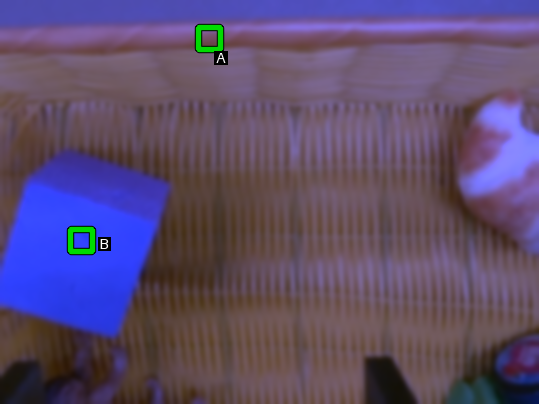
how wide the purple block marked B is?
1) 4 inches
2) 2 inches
2
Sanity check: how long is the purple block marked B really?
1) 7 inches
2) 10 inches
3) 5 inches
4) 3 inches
4
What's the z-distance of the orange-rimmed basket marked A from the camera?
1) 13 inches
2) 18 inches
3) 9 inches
3
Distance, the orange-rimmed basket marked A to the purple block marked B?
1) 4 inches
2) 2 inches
1
